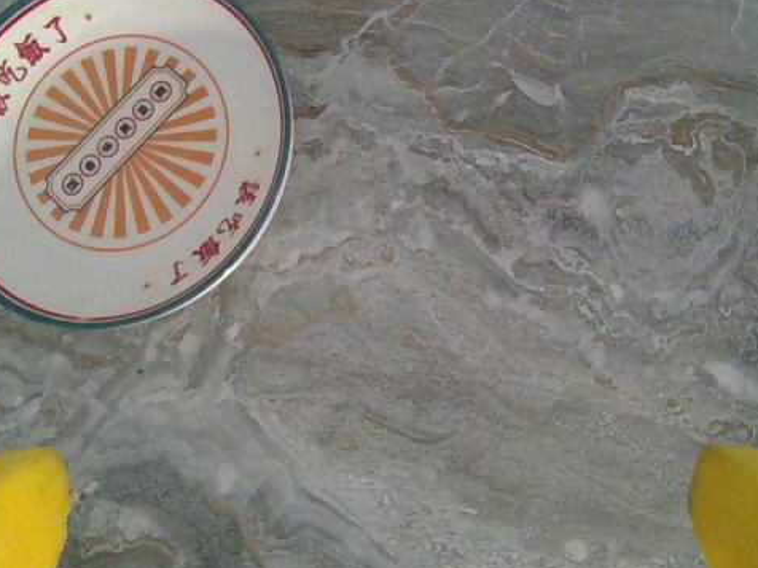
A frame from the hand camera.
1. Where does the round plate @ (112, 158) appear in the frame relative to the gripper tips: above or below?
above
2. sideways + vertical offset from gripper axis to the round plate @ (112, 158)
left: 147 millimeters and down: 32 millimeters
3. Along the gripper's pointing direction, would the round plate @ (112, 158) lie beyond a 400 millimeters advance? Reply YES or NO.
NO
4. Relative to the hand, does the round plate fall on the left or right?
left
